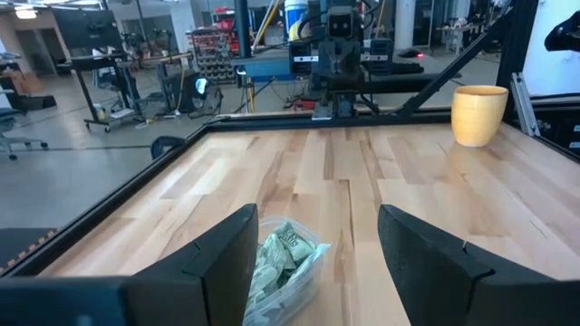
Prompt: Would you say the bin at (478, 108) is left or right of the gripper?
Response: right

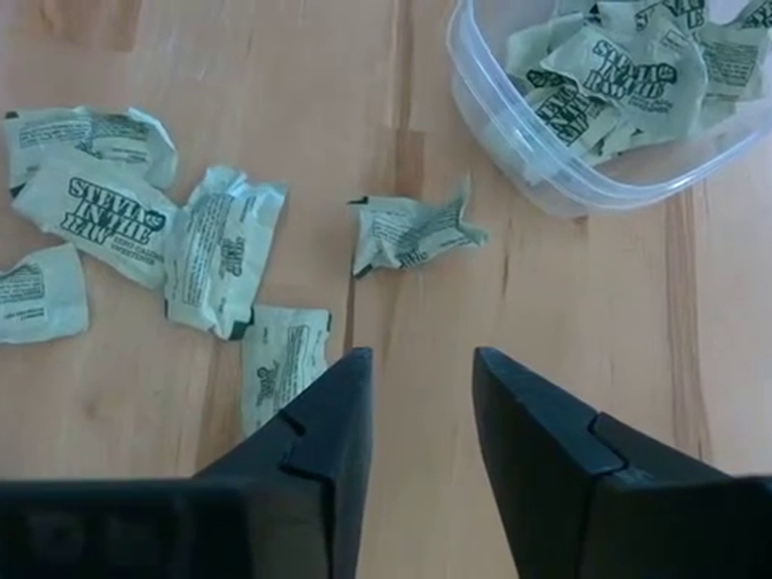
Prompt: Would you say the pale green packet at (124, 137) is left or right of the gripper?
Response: left

